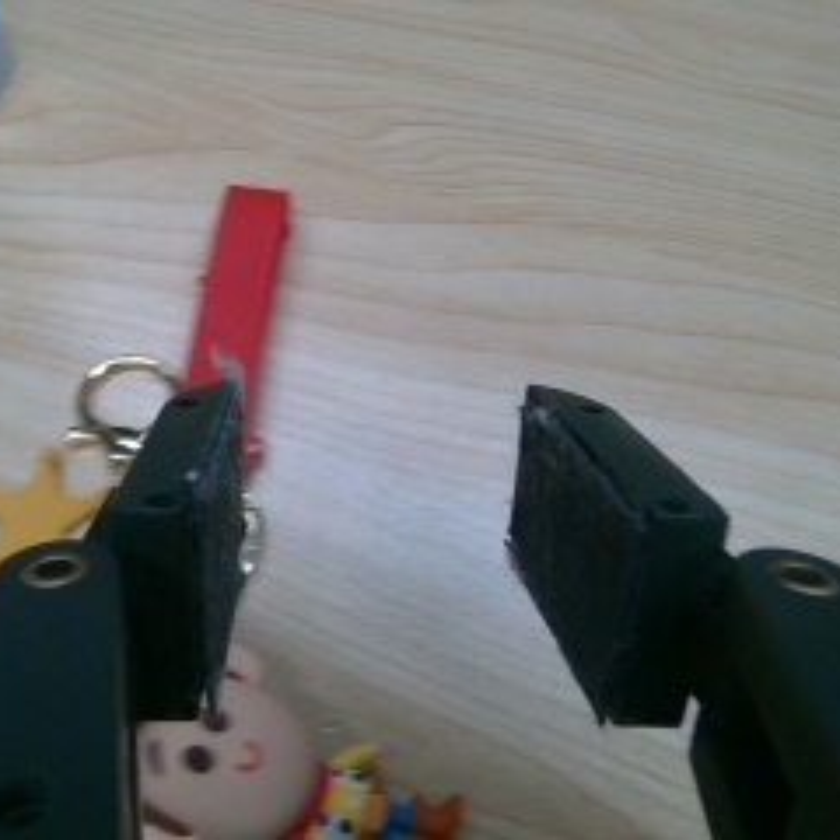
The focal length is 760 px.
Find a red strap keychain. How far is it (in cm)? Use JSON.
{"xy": [243, 306], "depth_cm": 17.8}
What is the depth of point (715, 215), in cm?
20.8
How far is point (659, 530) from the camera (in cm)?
7.0
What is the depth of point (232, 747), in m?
0.119
